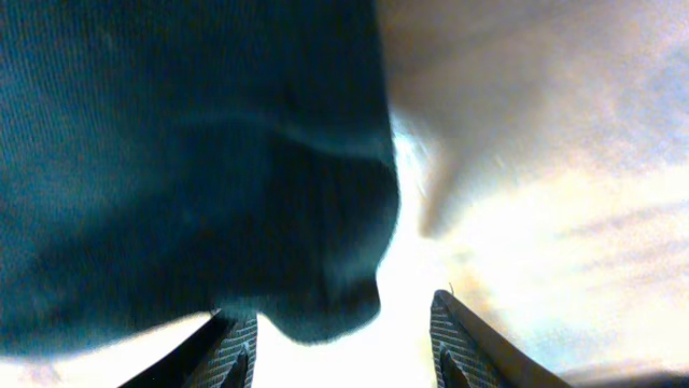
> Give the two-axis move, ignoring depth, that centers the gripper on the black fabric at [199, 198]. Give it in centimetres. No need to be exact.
3 centimetres to the left and 4 centimetres up.
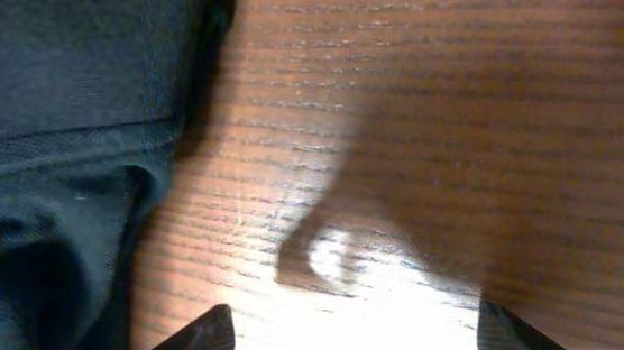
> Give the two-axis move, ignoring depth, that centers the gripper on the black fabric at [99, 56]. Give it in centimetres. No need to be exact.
6 centimetres to the left and 7 centimetres up.
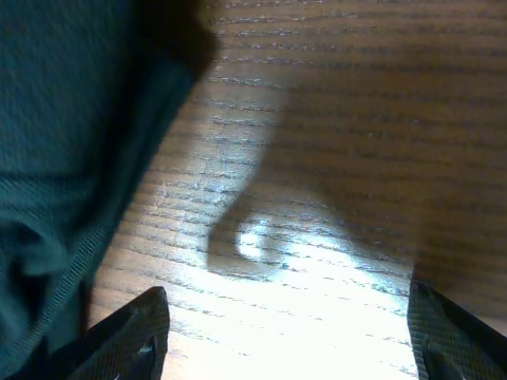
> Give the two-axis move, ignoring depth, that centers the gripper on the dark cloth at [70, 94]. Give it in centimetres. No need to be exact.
5 centimetres to the left and 6 centimetres up.
